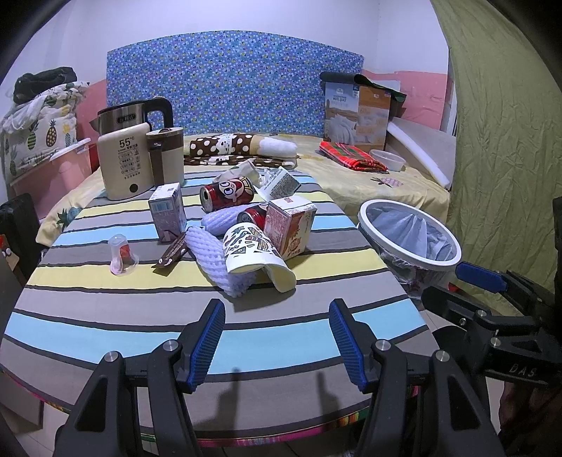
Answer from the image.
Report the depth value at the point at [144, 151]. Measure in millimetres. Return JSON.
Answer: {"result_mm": 374}
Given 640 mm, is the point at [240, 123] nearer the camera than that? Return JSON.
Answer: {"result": false}
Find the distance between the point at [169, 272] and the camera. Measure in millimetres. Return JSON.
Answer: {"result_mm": 238}
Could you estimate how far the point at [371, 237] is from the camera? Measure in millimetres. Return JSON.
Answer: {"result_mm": 353}
